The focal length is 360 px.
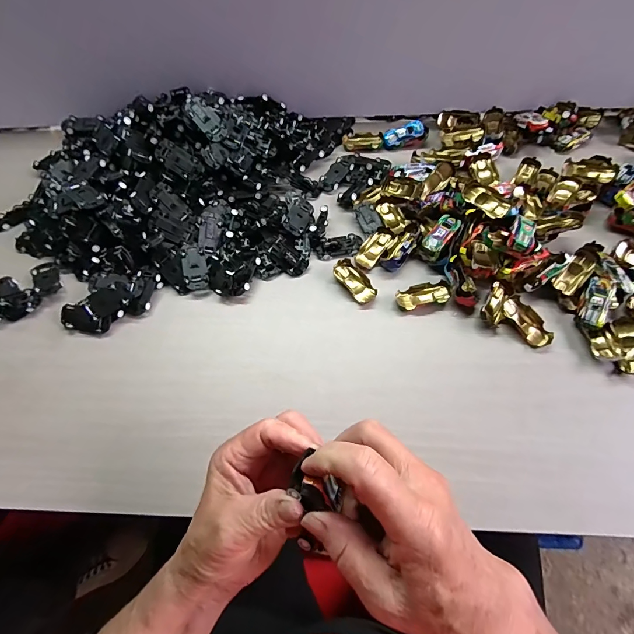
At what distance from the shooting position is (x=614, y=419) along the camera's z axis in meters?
0.37

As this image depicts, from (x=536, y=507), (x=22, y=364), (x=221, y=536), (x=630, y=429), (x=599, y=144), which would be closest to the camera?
(x=221, y=536)

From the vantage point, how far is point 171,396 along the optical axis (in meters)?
0.41

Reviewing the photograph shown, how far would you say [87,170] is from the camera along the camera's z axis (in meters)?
0.48

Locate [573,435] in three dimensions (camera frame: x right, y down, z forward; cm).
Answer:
(25.8, 11.9, 36.7)

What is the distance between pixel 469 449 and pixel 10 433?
1.607 ft

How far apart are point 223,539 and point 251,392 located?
0.20 meters

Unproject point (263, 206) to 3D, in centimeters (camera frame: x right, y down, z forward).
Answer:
(-7.3, -15.3, 49.7)

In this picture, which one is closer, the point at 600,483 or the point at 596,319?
the point at 600,483

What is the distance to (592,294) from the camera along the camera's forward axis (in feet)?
1.34

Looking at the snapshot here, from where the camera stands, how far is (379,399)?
1.285 ft

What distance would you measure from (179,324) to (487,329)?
36.9 centimetres

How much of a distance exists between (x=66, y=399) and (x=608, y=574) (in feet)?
3.98

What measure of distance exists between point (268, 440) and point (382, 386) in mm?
190

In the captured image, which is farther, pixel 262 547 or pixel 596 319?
pixel 596 319

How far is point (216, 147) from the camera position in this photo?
49.0 centimetres

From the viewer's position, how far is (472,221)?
0.46m

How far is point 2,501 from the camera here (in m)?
0.36

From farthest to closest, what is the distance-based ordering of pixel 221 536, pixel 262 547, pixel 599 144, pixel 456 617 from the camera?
pixel 599 144 → pixel 262 547 → pixel 221 536 → pixel 456 617

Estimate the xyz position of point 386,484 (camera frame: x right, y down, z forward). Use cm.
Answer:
(3.4, 8.1, 17.7)

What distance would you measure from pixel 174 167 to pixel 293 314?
25.1cm

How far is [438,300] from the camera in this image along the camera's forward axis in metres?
0.43

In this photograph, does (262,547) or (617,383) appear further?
(617,383)
